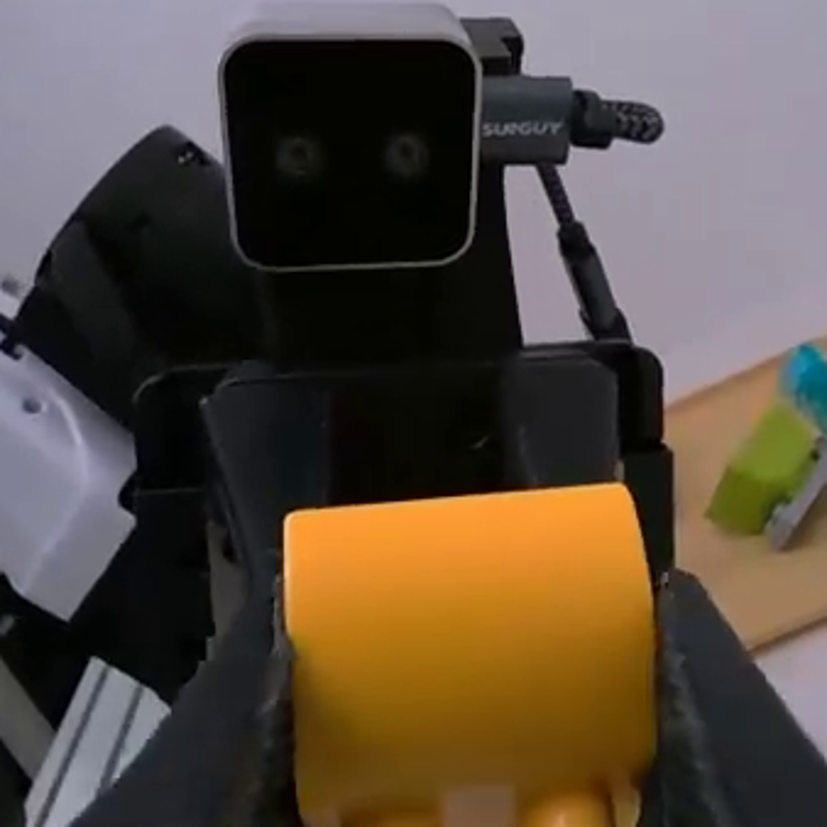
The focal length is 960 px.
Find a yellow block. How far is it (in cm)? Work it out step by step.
Pixel: (468, 634)
Edge pixels: (294, 664), (652, 633)
Span in the image = √((652 - 294)² + (664 - 633)²) = 359 px
Physical span ≈ 3.1 cm
Depth = focal length · physical span / span in the image = 960 · 3.1 / 359 = 8.3 cm
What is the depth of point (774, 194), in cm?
84.1
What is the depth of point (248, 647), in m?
0.077
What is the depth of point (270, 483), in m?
0.144
